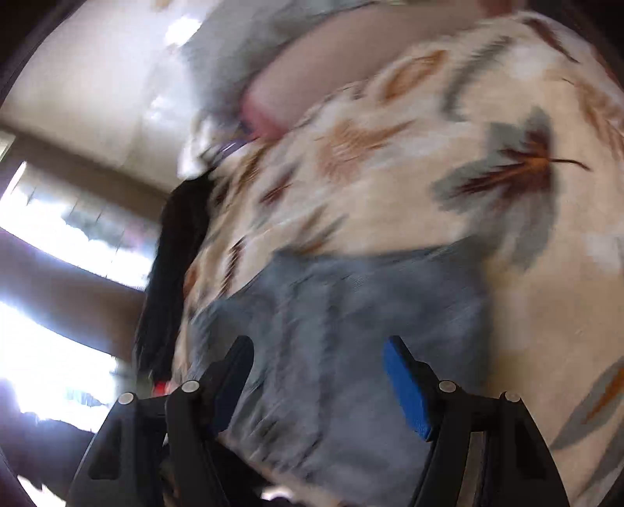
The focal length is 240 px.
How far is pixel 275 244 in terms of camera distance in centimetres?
35.8

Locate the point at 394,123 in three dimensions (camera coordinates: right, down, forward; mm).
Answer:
(100, -194, 251)

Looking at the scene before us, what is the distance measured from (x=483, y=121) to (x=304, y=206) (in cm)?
26.1

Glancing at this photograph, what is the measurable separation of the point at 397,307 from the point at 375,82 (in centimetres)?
41.5

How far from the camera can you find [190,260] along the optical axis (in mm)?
650

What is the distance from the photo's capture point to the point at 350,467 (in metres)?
0.136

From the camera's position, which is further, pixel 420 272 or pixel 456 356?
pixel 420 272

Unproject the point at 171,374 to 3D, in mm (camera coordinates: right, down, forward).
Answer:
(-416, 285, 554)

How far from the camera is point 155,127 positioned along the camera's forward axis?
2.631 feet

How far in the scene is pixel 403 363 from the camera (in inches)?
3.51

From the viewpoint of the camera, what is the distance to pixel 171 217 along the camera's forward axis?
634 mm

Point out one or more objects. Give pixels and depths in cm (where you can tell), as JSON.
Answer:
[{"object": "jeans", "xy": [351, 351], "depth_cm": 17.4}, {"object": "bright window", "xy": [48, 354]}]

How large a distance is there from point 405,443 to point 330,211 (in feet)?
0.841

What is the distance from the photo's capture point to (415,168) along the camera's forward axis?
209 mm

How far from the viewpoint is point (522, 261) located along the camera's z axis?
0.118 meters

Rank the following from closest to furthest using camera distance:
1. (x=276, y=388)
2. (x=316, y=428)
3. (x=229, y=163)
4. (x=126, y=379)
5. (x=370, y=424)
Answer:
1. (x=370, y=424)
2. (x=316, y=428)
3. (x=276, y=388)
4. (x=229, y=163)
5. (x=126, y=379)

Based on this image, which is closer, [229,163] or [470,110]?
[470,110]

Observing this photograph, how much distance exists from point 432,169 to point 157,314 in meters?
0.724
